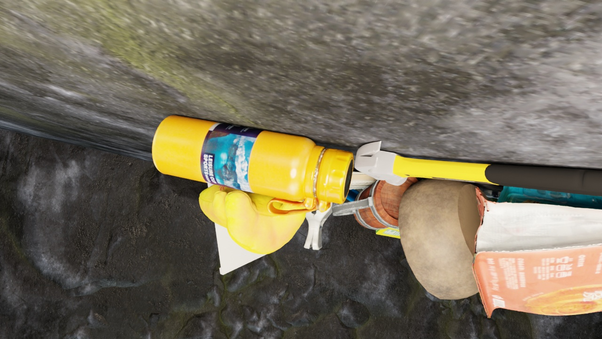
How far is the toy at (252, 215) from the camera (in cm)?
64.3
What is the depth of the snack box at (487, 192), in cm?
72.4
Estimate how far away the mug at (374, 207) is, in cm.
66.0
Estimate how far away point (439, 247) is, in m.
0.530
